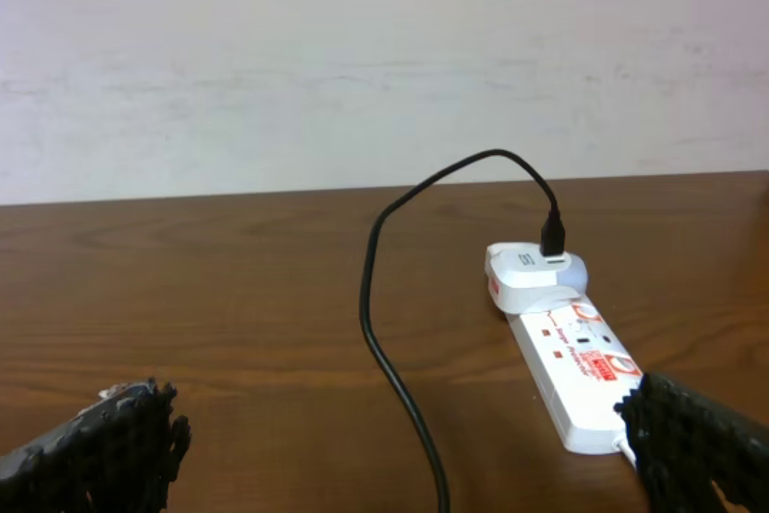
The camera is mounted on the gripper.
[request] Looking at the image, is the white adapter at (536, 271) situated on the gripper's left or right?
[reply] Going by the photo, right.
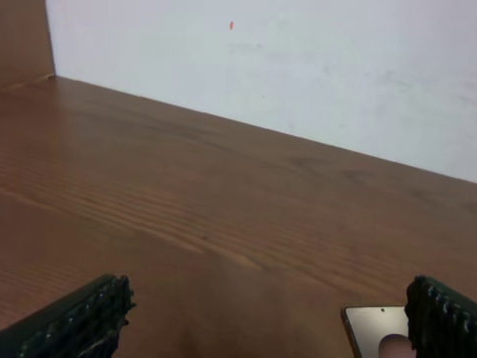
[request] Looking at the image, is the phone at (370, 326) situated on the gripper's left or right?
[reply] Going by the photo, right.
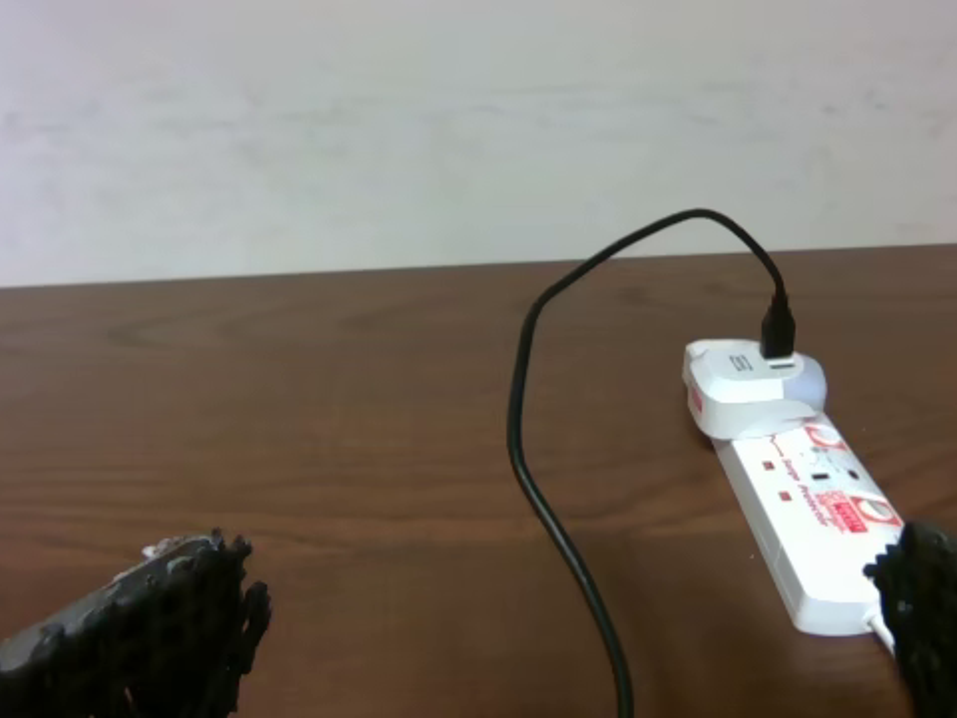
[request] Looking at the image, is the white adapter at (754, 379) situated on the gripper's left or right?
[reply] Going by the photo, right.
